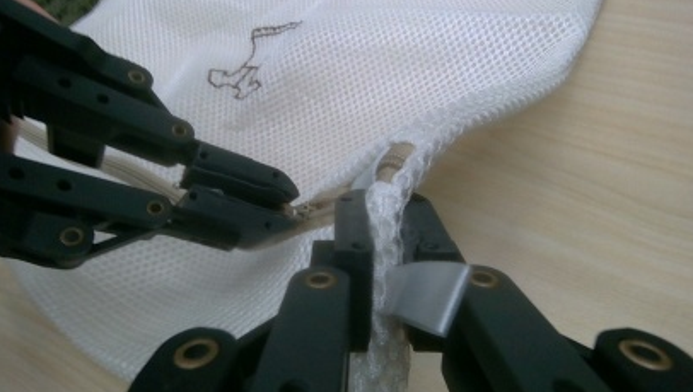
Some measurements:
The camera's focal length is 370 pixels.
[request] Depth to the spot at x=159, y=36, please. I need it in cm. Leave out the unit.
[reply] 29.6
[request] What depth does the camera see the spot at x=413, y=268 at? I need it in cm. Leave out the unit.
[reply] 7.7
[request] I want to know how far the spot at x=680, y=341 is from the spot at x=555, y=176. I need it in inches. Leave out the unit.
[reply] 3.4
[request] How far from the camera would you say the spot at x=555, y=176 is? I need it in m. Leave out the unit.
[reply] 0.195
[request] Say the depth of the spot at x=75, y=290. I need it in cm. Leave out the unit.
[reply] 19.3
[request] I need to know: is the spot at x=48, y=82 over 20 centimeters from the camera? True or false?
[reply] False
